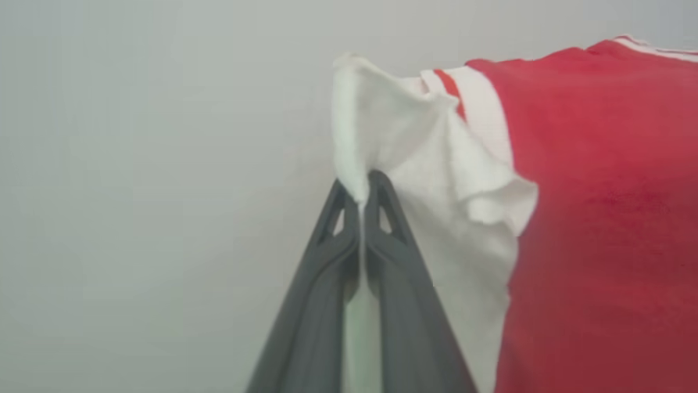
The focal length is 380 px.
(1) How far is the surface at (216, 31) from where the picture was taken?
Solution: approximately 33.6 cm
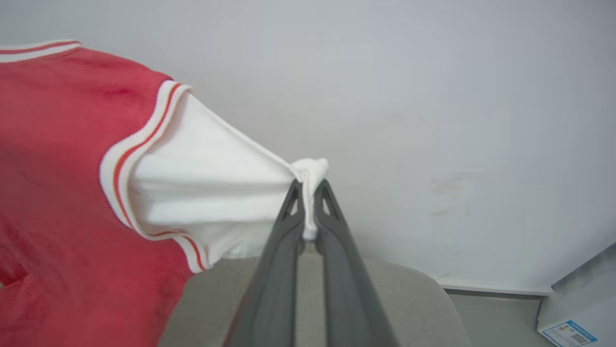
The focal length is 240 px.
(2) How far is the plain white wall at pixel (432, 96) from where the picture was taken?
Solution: approximately 39.8 cm
